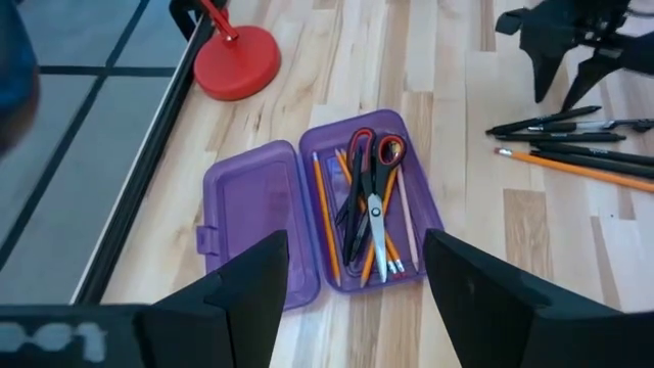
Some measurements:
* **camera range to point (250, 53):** 0.540 m
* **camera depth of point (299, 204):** 0.428 m
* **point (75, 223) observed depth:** 1.523 m
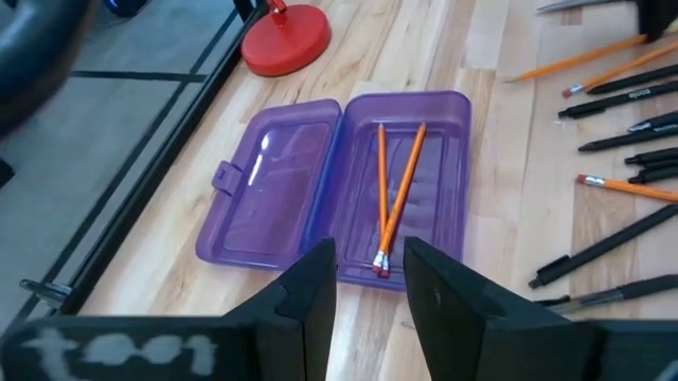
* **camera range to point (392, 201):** 0.359 m
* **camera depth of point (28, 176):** 2.104 m
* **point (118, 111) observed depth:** 2.198 m
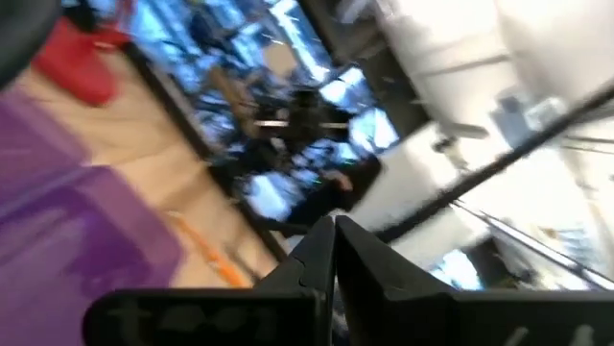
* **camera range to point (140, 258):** 0.350 m
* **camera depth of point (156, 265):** 0.360 m
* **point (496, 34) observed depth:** 3.046 m
